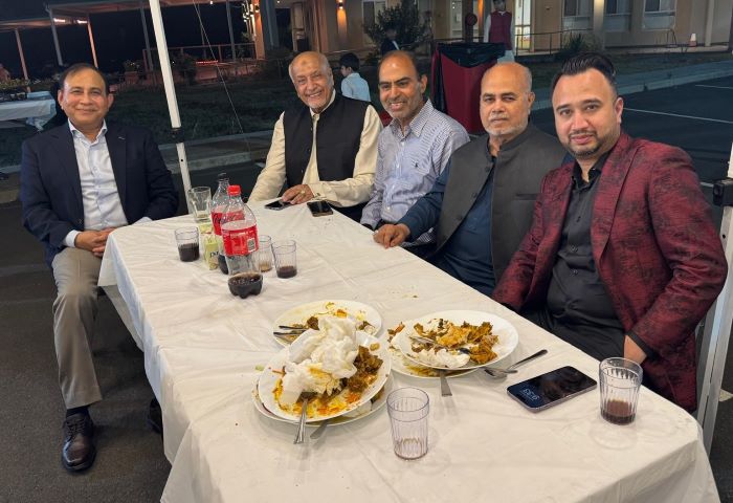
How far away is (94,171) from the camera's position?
9.75ft

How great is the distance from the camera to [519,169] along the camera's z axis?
2303 millimetres

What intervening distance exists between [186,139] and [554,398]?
8135 mm

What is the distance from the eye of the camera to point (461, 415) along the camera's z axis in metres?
1.16

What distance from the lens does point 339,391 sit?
1217 mm

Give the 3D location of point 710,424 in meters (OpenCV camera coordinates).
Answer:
(1.12, 0.56, 1.92)

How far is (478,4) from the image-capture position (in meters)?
6.71

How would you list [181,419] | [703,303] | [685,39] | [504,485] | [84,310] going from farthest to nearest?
1. [685,39]
2. [84,310]
3. [703,303]
4. [181,419]
5. [504,485]

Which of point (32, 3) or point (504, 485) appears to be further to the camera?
point (32, 3)

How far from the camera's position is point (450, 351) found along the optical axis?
4.31ft

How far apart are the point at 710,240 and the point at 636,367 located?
62 centimetres

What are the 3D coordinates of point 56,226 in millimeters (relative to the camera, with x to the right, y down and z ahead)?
(-1477, -117, 2809)

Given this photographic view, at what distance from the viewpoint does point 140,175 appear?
10.1ft

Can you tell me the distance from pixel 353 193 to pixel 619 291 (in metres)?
1.72

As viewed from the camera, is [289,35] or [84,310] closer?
[84,310]

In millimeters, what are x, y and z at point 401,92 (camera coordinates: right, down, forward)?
(174, -785, 2924)

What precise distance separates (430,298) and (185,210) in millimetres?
4518

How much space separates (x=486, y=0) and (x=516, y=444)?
6415 millimetres

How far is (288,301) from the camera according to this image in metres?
1.81

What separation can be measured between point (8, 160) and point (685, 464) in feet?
28.5

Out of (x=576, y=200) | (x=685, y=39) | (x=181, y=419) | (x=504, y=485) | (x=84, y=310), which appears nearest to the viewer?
(x=504, y=485)

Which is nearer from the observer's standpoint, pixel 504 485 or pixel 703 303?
pixel 504 485

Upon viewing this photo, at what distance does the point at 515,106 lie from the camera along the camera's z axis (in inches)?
91.9
